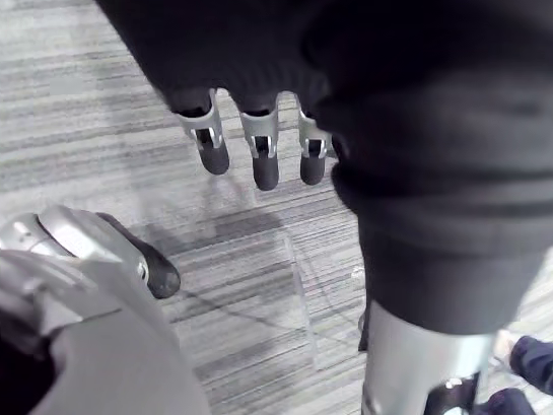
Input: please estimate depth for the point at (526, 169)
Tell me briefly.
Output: Roughly 6.3 cm from the viewpoint.
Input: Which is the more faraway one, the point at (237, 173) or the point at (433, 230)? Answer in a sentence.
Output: My answer is the point at (237, 173).
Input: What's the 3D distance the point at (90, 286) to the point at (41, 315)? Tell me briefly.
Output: Looks like 4.2 cm.
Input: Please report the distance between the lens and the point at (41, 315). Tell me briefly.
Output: Somewhere near 20.1 cm.
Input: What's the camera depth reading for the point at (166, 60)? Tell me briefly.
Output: Roughly 10.8 cm.
